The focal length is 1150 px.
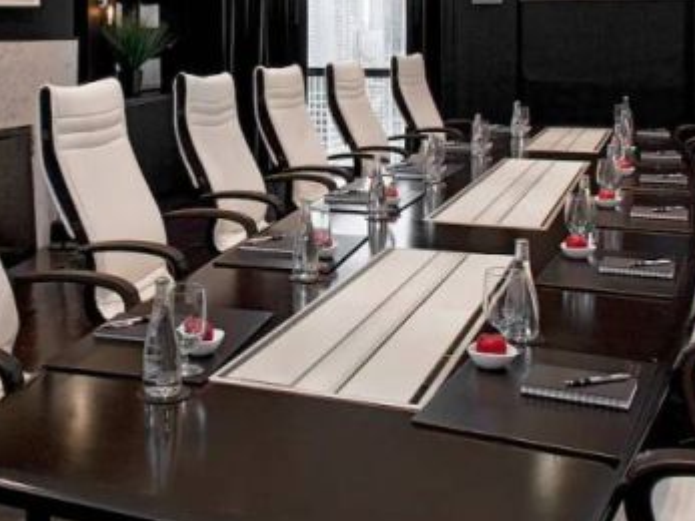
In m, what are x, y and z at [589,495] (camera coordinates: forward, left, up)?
(1.39, -0.29, -0.28)

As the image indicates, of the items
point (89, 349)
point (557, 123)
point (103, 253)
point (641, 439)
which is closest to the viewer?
point (641, 439)

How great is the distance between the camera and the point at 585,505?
4.46 ft

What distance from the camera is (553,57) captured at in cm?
910

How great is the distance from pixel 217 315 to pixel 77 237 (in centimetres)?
119

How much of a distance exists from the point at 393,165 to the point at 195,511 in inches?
136

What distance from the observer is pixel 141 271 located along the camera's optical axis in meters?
3.58

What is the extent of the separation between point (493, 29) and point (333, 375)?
302 inches

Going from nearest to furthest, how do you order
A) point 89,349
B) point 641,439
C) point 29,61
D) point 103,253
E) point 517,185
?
1. point 641,439
2. point 89,349
3. point 103,253
4. point 517,185
5. point 29,61

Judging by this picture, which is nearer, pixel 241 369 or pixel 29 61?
pixel 241 369

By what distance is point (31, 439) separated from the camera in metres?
1.56

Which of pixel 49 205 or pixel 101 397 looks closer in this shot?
pixel 101 397

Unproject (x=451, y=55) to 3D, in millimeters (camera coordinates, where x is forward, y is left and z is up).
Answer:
(9265, -830, 1650)

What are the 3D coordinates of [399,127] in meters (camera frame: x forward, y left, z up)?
(10.07, -0.45, 1.17)

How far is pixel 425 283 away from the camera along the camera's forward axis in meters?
2.53

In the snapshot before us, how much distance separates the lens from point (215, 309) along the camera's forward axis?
2.24 m

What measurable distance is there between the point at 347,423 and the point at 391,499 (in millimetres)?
273

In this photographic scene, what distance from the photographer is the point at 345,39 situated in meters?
9.76

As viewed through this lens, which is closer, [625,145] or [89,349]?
[89,349]

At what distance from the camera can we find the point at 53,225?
6.94 meters

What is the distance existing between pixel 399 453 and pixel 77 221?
1956 millimetres

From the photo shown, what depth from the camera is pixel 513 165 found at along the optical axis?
488 centimetres

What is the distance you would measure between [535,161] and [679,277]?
251 cm
